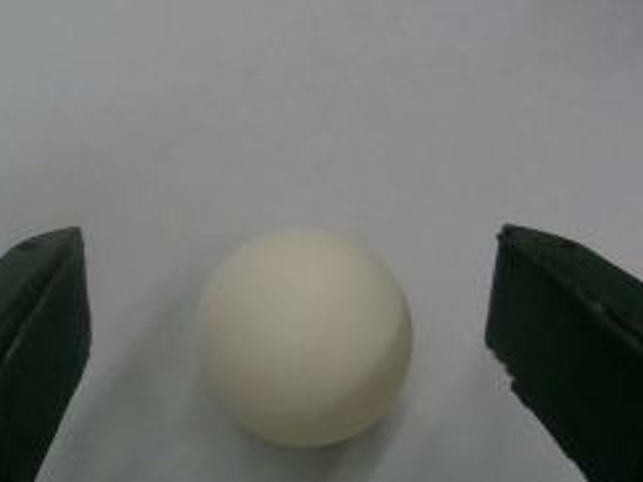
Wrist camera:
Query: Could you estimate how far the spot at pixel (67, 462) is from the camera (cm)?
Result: 10.3 centimetres.
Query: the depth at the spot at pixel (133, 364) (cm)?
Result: The spot at pixel (133, 364) sits about 11.8 centimetres away.
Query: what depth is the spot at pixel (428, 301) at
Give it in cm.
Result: Close to 14.7 centimetres.
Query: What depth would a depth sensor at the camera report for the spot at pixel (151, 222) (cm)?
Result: It's 13.9 centimetres away.
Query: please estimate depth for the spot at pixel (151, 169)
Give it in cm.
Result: 14.9 centimetres from the camera.
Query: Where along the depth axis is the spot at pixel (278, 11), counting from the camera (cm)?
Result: Around 20.5 centimetres.
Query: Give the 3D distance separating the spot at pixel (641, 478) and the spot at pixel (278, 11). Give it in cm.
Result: My estimate is 18.1 centimetres.
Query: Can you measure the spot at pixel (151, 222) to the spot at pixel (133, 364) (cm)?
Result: Around 3.8 centimetres, point to point.
